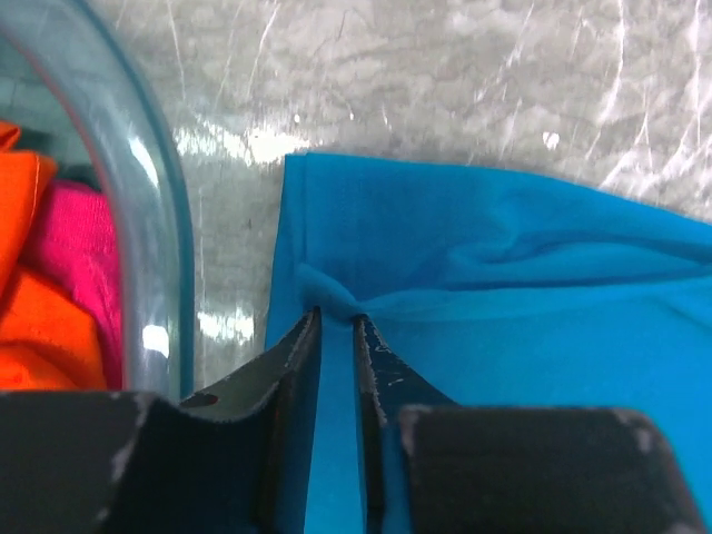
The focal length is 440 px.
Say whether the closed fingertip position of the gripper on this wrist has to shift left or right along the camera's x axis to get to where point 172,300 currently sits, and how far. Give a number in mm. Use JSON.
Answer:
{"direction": "left", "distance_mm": 58}

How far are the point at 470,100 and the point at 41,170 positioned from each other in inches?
6.00

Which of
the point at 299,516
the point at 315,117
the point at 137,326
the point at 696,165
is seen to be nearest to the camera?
the point at 299,516

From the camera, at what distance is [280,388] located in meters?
0.083

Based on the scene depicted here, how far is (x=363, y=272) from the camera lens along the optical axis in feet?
0.593

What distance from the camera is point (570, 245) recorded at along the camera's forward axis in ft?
0.605

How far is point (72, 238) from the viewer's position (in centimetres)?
14.0

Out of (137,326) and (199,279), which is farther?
(199,279)

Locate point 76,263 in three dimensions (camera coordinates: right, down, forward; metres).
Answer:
(-0.090, -0.002, 0.140)

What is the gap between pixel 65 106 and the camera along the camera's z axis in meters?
0.148

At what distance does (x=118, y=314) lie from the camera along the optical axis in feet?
0.479

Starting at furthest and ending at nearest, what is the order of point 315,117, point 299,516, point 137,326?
1. point 315,117
2. point 137,326
3. point 299,516

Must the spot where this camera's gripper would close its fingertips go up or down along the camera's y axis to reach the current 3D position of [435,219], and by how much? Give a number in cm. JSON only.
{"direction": "up", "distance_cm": 3.8}

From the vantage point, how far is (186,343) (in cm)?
16.4

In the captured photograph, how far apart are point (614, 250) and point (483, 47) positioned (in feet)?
0.333

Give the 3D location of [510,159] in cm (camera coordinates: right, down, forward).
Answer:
(6.4, -4.5, 17.8)

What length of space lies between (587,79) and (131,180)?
0.179m

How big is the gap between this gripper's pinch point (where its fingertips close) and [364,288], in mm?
36

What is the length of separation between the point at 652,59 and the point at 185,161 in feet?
0.631

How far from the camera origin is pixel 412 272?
182mm

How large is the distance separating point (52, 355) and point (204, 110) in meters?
0.098

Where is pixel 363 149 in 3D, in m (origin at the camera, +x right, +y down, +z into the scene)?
(0.003, -0.047, 0.171)

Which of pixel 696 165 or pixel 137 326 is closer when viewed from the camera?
pixel 137 326

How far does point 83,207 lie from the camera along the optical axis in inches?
5.59

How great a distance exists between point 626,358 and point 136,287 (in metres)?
0.212

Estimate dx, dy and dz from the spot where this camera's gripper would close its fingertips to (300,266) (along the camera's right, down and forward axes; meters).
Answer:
(-0.016, -0.019, 0.026)

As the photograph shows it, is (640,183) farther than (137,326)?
Yes
